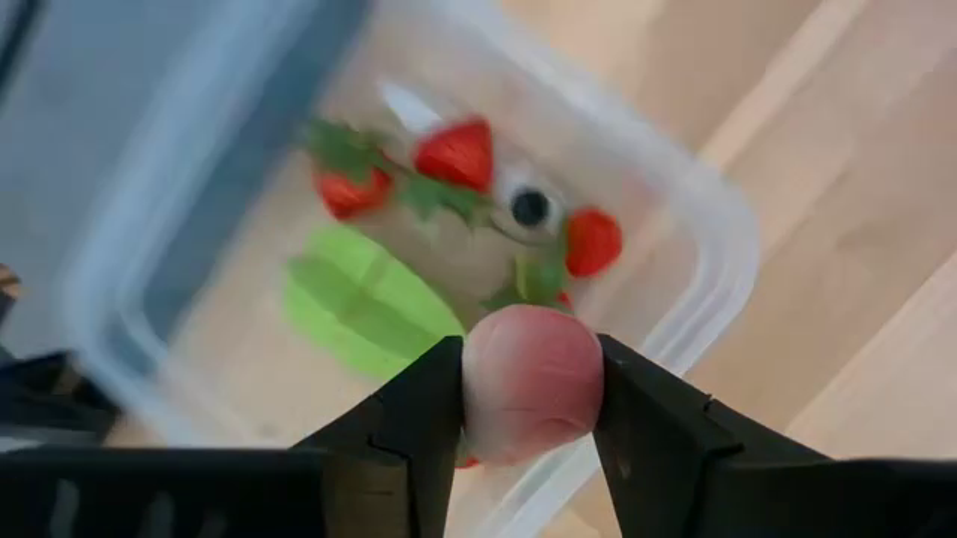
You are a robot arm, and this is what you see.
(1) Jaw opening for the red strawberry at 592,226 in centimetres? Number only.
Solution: 2.0
